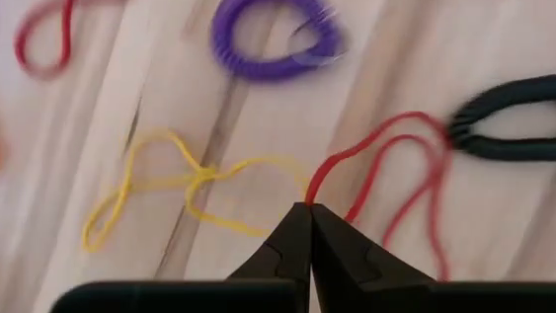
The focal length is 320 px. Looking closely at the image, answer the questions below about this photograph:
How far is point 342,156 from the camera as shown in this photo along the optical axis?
5.55 inches

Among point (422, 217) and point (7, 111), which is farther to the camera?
point (7, 111)

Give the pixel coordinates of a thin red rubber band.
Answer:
[397,177]

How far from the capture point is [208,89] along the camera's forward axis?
14.8 centimetres

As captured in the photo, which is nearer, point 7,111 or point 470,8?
point 470,8

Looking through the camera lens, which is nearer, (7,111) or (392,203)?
(392,203)

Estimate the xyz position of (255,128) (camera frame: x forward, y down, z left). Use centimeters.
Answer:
(14.6, -1.2, 1.0)

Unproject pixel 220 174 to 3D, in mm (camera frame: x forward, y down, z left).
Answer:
(149, 8, 27)

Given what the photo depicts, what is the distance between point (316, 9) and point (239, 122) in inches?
2.32

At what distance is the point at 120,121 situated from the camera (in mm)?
155

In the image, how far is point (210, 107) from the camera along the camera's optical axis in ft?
0.486

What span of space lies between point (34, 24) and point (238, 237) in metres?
0.145

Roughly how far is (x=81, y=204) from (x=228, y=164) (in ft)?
0.259

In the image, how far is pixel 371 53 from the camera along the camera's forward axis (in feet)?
0.452

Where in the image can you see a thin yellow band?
(176, 182)

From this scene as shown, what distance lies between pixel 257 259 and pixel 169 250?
10.2cm

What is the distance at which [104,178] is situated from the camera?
157mm

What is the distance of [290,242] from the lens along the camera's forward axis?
0.076 m

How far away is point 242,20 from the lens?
0.142m
